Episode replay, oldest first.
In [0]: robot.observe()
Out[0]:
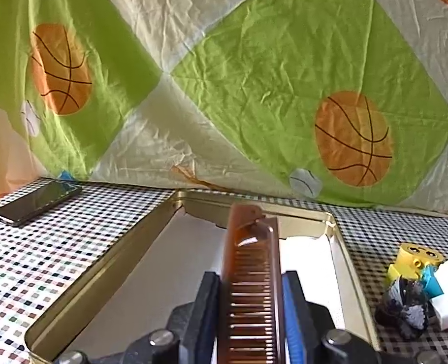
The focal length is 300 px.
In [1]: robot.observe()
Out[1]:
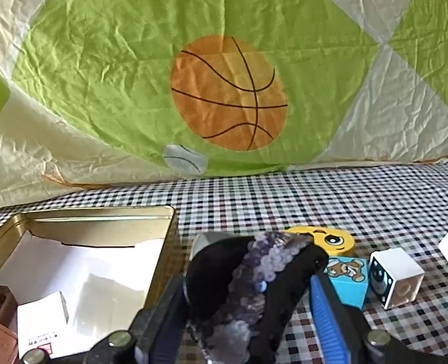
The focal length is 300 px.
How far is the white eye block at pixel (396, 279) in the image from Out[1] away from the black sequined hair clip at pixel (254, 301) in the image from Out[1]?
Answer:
5.6 in
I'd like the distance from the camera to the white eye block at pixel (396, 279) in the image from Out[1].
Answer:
7.3 in
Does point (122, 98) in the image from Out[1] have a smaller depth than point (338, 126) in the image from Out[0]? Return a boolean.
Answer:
True
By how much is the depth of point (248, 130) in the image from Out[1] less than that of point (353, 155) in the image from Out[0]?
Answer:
2.6 in
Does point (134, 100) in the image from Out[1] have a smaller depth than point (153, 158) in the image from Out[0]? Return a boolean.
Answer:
True
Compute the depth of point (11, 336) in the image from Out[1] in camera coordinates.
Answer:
6.0 in
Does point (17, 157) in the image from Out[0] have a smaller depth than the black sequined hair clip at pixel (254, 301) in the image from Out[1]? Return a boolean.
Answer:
False
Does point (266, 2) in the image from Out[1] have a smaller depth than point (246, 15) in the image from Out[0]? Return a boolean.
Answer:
True
